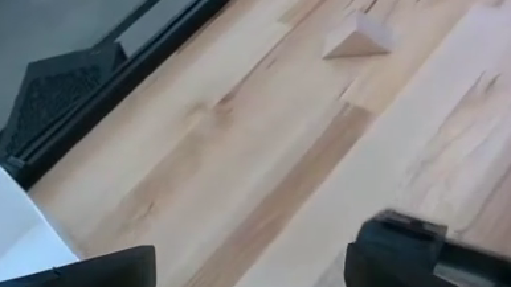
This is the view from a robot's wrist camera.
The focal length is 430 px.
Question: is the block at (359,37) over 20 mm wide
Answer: Yes.

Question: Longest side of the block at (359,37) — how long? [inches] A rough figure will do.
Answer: 2 in.

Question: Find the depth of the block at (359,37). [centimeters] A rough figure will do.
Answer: 37 cm.

